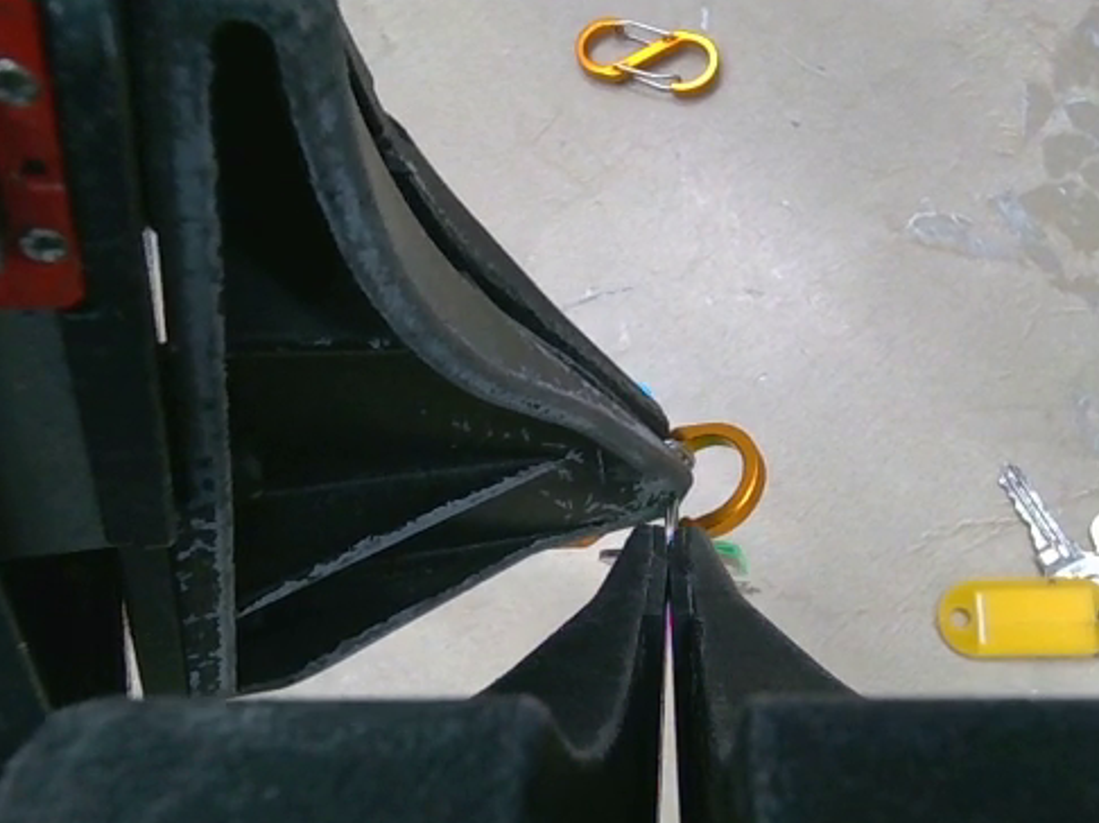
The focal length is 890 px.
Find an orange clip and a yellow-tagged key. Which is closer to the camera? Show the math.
Orange clip: pixel (656, 41), depth ≈ 30.7 cm
Yellow-tagged key: pixel (989, 618), depth ≈ 25.3 cm
Comparison: 25.3 < 30.7
Answer: yellow-tagged key
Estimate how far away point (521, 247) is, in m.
0.301
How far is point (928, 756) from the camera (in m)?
0.033
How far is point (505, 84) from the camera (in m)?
0.316
